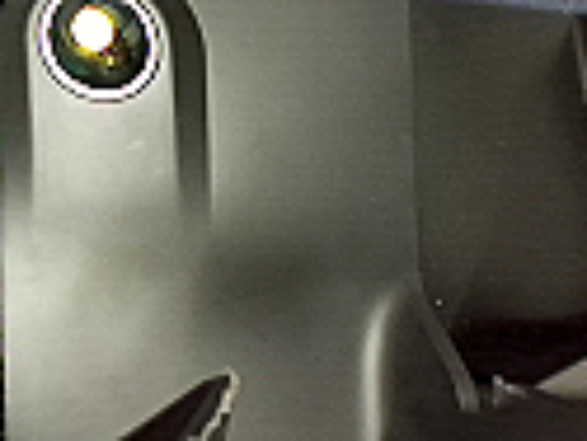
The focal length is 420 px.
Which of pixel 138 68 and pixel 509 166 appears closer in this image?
pixel 138 68

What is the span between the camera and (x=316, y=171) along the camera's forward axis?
24.1 centimetres

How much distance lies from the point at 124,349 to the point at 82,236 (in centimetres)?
6.2

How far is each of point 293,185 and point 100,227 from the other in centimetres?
10.3

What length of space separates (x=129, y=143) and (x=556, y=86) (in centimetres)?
31.6

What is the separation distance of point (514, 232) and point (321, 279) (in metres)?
0.167

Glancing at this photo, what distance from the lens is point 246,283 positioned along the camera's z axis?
231 mm

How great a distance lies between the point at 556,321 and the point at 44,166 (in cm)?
36.2

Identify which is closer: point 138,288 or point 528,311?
point 138,288

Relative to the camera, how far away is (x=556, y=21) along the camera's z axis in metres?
0.336

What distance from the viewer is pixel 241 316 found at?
0.232 m

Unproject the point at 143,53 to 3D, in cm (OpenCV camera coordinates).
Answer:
(-7.2, -8.0, 20.2)

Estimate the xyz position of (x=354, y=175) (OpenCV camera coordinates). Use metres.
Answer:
(0.035, -0.026, 0.247)

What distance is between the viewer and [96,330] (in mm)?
207

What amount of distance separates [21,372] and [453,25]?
13.74 inches

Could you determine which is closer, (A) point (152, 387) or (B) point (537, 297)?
(A) point (152, 387)

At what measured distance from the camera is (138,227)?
0.210m

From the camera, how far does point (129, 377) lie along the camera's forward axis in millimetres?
214

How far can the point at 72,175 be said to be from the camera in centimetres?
19.9

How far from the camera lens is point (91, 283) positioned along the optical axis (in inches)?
8.08

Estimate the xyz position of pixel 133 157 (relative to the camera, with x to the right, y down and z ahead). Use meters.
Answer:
(-0.079, -0.031, 0.207)
